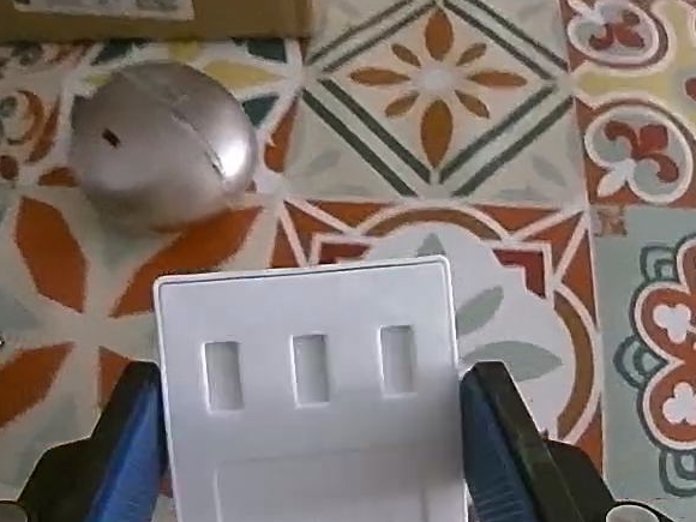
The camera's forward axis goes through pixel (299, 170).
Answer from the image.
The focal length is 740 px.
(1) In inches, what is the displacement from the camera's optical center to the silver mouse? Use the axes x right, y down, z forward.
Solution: (-1.7, -0.5, 7.8)
